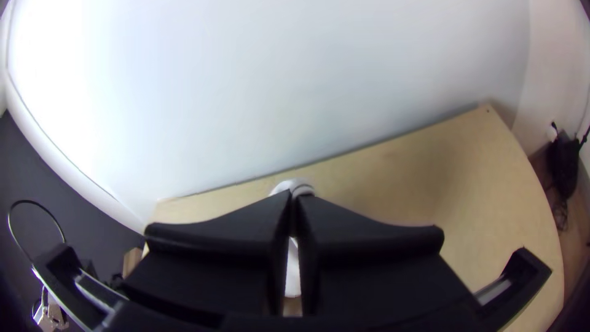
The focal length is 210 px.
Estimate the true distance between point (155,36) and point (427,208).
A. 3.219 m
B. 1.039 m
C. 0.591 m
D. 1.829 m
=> C.
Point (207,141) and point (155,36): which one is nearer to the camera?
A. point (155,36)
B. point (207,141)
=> A.
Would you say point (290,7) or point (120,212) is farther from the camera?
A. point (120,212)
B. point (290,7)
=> A.
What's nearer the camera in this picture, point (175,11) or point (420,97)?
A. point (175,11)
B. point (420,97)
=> A.
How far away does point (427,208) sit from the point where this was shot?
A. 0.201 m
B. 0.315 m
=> B.
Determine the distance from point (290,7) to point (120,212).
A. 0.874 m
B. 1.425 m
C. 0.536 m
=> B.
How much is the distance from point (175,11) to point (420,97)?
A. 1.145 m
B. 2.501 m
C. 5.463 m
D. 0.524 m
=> D.
